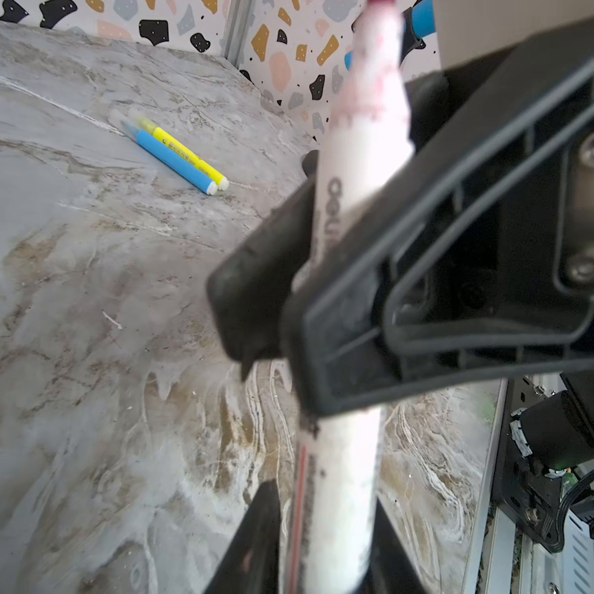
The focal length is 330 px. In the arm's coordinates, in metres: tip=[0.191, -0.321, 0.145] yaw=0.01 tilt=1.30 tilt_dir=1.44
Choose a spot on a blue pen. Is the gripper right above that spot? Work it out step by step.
Blue pen: at (177, 164)
Where the gripper would land: (208, 580)
Gap right in the image: about -0.117 m
Gap up in the image: about 0.334 m
Image right, in the arm's axes = (cos(yaw), sin(yaw)) = (cos(0.01), sin(0.01)) = (1.000, 0.010)
Image up, in the arm's axes = (-sin(yaw), cos(yaw)) = (-0.010, 1.000)
Move = gap right * image right + gap up * image up = -0.117 * (1.000, 0.010) + 0.334 * (-0.010, 1.000) = (-0.120, 0.333) m
Target = tip + move = (0.191, -0.321) + (-0.120, 0.333) = (0.071, 0.012) m
Distance to move = sqrt((-0.120)^2 + 0.333^2) = 0.354 m
Lined up (within 0.02 m)? 0.354 >= 0.02, so no
